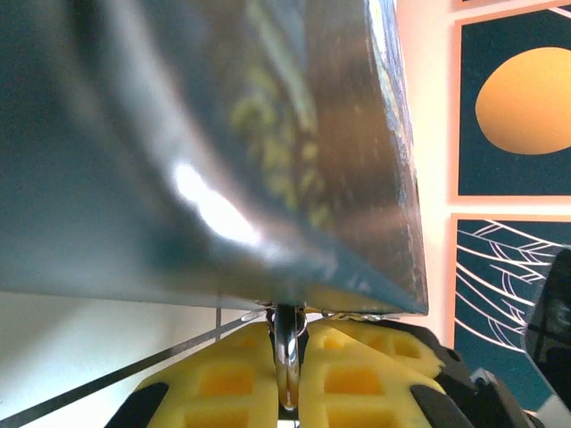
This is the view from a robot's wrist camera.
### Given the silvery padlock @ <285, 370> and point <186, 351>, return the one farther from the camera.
Point <186, 351>.

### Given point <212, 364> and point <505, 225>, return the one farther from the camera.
Point <505, 225>.

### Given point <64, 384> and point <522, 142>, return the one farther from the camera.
Point <522, 142>.

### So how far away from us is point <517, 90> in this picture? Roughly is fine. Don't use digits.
Fifty-nine centimetres.

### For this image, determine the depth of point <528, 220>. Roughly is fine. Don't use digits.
Fifty-eight centimetres.

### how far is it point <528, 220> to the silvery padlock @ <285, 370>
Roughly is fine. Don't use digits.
Sixty-five centimetres.

